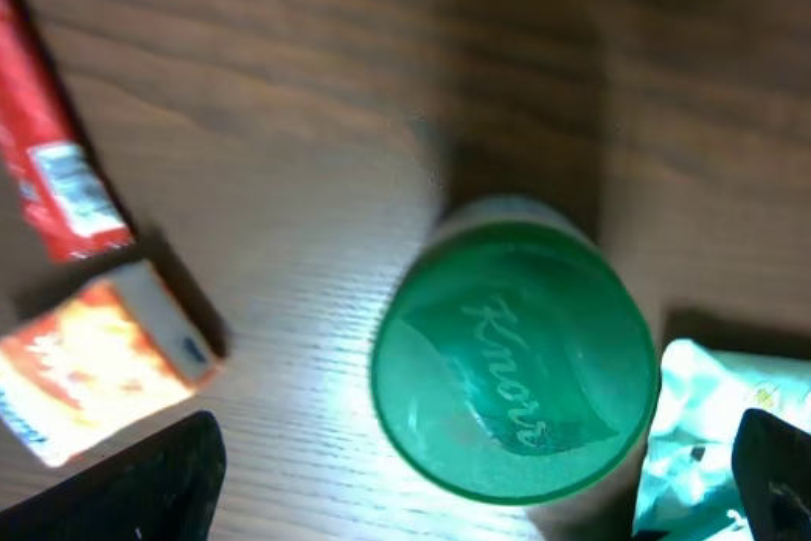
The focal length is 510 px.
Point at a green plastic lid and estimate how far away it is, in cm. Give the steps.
Location: (513, 367)
Opposite edges: (422, 475), (601, 260)
Apparent span = √((601 − 422)² + (475 − 260)²) = 280 px
Real span ≈ 6.6 cm
Distance = focal length × real span ÷ apparent span = 510 × 6.6 ÷ 280 = 12.0 cm
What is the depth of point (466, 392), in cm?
11.4
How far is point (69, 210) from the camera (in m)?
0.18
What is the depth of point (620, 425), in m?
0.12
